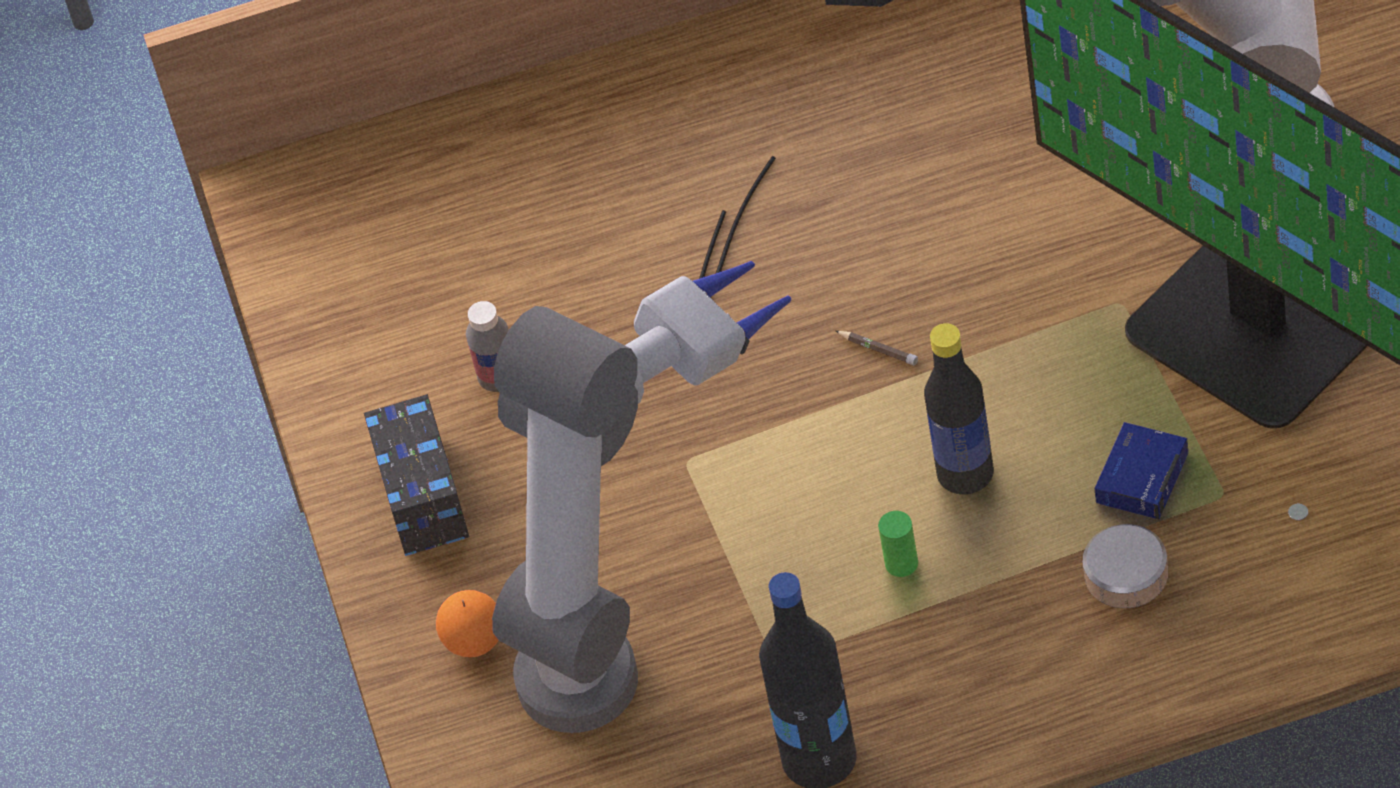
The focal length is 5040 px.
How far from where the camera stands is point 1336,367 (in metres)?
5.236

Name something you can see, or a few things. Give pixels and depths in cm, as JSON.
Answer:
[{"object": "bottle", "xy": [485, 341], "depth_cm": 531.0}]

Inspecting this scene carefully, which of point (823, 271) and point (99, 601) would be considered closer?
point (823, 271)

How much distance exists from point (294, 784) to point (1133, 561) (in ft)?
4.081

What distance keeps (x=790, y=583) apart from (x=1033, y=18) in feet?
2.336

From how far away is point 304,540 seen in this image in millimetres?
6101

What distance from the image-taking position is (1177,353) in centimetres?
527.4

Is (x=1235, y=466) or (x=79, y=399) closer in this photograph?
(x=1235, y=466)

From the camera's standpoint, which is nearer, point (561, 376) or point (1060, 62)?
point (561, 376)

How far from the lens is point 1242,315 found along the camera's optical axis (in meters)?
5.282

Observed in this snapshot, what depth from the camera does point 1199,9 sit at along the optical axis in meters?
5.227

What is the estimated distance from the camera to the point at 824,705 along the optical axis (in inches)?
193.27

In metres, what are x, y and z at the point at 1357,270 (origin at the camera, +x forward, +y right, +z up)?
(5.027, 0.656, 0.123)

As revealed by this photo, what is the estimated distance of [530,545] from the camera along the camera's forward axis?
16.256 feet

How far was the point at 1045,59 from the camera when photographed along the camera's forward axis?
5.194m

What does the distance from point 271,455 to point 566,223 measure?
825mm

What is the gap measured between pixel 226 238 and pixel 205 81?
176 millimetres

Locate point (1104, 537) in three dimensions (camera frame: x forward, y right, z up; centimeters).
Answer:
(511.4, 41.0, -14.6)
